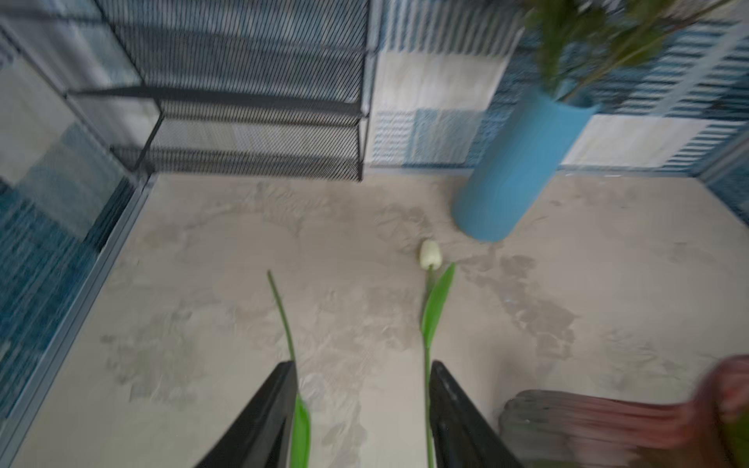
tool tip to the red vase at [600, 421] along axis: 1.9 inches
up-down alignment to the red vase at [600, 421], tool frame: down: 4.7 inches
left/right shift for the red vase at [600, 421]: right: 7.1 inches
